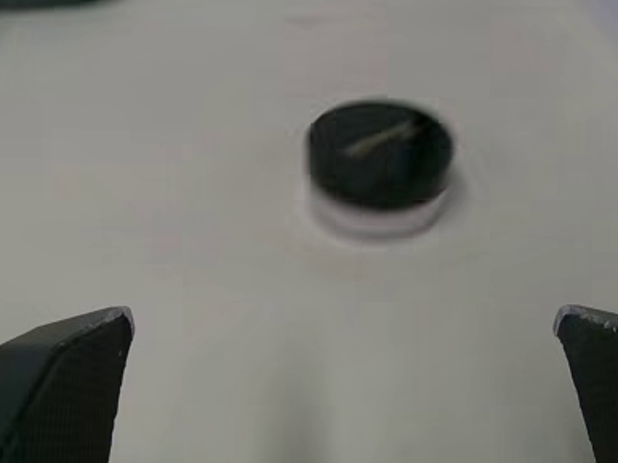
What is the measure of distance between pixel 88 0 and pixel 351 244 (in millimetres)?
254

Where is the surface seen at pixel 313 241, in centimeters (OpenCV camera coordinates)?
(0.1, 0.4, 22.5)

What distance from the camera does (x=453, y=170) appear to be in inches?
9.93

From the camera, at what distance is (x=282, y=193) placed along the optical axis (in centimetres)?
24.4

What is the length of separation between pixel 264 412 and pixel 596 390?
0.101 meters

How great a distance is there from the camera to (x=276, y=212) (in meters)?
0.236

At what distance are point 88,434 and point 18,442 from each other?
1.9 centimetres

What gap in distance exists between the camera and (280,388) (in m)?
0.176

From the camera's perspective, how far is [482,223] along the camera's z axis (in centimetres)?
22.8

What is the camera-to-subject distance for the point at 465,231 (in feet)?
0.741

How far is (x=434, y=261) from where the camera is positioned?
21.5 centimetres

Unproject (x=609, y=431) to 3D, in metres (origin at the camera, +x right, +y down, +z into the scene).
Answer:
(0.041, 0.027, 0.085)

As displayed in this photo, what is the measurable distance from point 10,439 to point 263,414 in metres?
0.116

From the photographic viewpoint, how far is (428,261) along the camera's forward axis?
0.705ft

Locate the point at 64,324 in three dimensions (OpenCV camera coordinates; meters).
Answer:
(-0.034, 0.013, 0.085)

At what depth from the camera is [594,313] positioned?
9.4 centimetres
